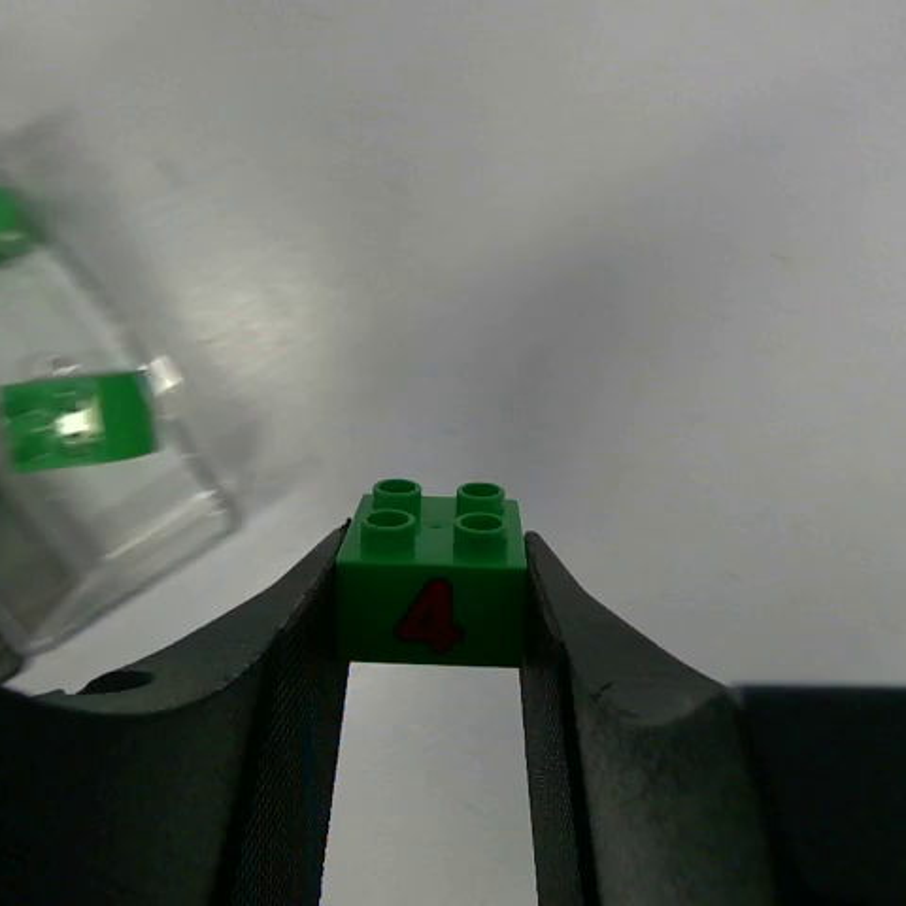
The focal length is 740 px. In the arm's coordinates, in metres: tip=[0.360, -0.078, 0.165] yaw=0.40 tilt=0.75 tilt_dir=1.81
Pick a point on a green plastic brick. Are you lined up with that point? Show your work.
Green plastic brick: at (433, 567)
Going straight down, the gripper lands at: (436, 545)
Error right in the picture ≈ -0.003 m
Error up in the picture ≈ 0.003 m
Picture right, in the arm's axes = (cos(yaw), sin(yaw)) = (cos(0.40), sin(0.40)) = (0.921, 0.389)
Picture up, in the arm's axes = (-sin(yaw), cos(yaw)) = (-0.389, 0.921)
Move = error right × picture right + error up × picture up = -0.003 × (0.921, 0.389) + 0.003 × (-0.389, 0.921) = (-0.004, 0.002) m
Goal = tip + move = (0.360, -0.078) + (-0.004, 0.002) = (0.356, -0.076) m
Length of the move = √((-0.004)² + 0.002²) = 0.004 m
Lined up (within 0.02 m)? 0.004 < 0.02, so yes
